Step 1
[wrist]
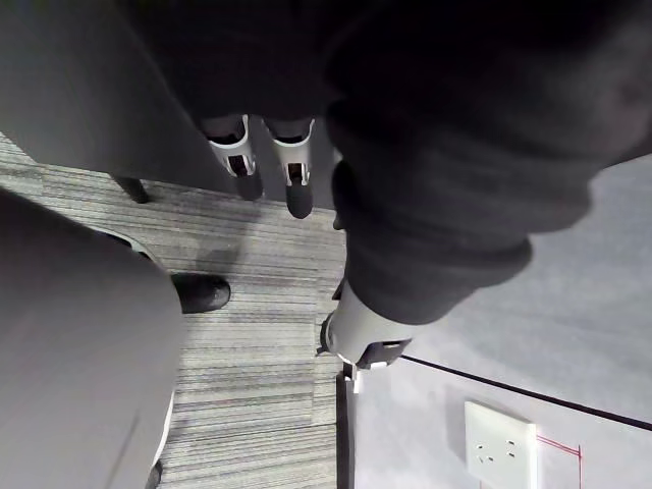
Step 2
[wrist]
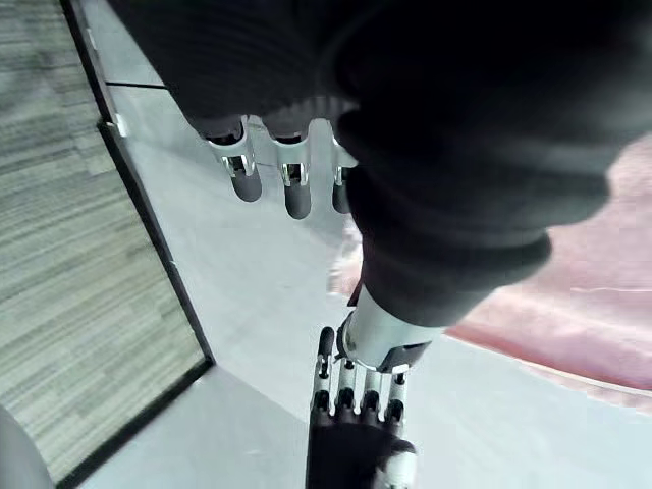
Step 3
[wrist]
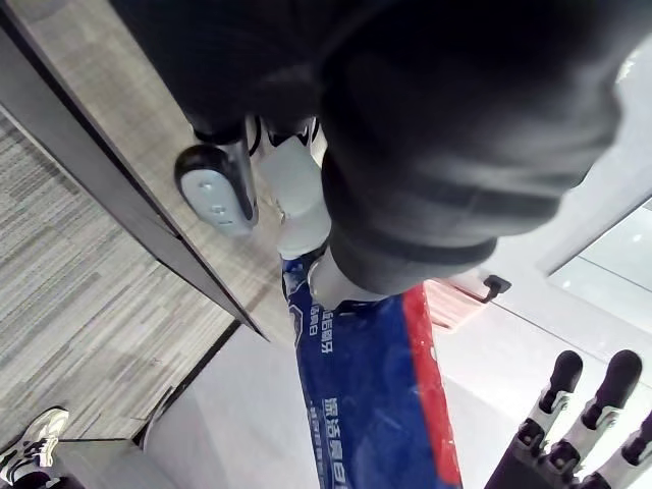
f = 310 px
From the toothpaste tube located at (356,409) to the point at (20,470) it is 144.7 centimetres.
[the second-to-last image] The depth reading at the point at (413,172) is 7.2 centimetres.
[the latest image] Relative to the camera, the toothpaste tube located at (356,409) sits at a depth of 8.5 centimetres.
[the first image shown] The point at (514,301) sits 36.0 centimetres from the camera.
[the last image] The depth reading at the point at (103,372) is 114.4 centimetres.
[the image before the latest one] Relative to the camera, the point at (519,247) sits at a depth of 9.3 centimetres.
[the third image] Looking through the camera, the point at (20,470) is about 93.6 centimetres away.
